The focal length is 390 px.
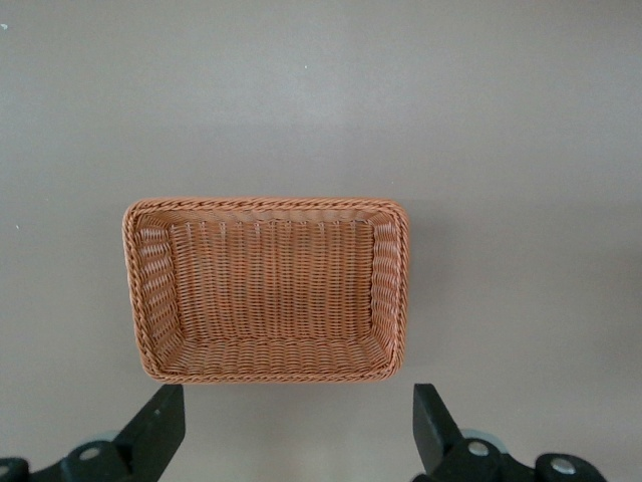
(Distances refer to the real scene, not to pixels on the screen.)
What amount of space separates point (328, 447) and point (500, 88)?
1.881 feet

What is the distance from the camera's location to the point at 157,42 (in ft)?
1.544

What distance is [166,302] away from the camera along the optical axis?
523mm

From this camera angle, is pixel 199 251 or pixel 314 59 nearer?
pixel 314 59

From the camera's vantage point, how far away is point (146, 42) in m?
0.470

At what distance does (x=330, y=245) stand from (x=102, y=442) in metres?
0.430

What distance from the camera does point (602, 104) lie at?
50.3 cm

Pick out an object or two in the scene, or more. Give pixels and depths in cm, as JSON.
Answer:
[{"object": "brown basket", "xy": [267, 288], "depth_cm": 54.2}]

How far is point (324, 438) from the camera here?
604 millimetres

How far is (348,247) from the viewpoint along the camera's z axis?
0.532 m

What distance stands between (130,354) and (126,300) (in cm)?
8.4

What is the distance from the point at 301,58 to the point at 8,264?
48.1cm

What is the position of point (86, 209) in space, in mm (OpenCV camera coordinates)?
(-316, -48, 514)

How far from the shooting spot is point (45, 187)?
0.506 m

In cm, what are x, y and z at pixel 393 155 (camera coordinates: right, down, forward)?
(9.1, -11.8, 51.0)

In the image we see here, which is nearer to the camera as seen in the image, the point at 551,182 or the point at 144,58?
the point at 144,58

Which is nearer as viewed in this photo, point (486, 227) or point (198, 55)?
point (198, 55)

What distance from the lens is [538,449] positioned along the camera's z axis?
61.9cm
